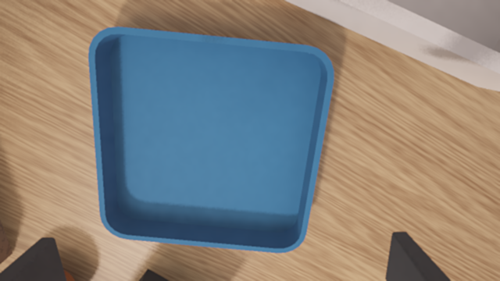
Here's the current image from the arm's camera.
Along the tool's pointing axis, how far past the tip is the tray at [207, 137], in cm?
9.8 cm
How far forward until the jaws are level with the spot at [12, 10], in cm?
10.3 cm
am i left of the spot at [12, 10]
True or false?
false
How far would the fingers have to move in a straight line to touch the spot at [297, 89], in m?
0.108 m
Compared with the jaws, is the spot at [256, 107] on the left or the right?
right
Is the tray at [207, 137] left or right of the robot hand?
left
